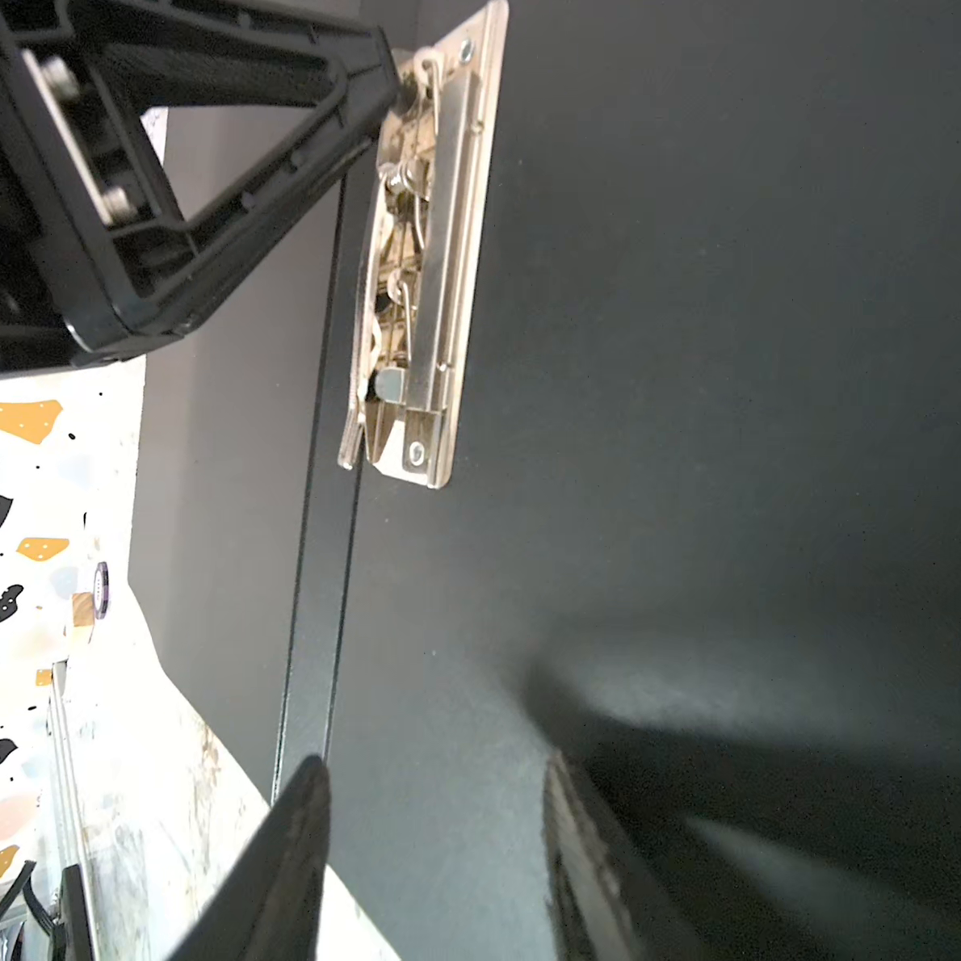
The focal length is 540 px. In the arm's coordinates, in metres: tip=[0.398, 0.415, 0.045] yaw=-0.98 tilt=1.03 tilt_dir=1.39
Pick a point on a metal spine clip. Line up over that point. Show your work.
Metal spine clip: at (430, 269)
Going straight down, the gripper lands at: (498, 759)
Error right in the picture ≈ -0.008 m
Error up in the picture ≈ 0.097 m
Picture right, in the arm's axes = (cos(yaw), sin(yaw)) = (cos(-0.98), sin(-0.98)) = (0.557, -0.830)
Picture up, in the arm's axes = (-sin(yaw), cos(yaw)) = (0.830, 0.557)
Move = error right · picture right + error up · picture up = -0.008 · (0.557, -0.830) + 0.097 · (0.830, 0.557) = (0.076, 0.061) m
Target = tip + move = (0.398, 0.415) + (0.076, 0.061) = (0.474, 0.476) m
Length of the move = √(0.076² + 0.061²) = 0.097 m
Already lined up (within 0.02 m)? 0.097 ≥ 0.02, so no
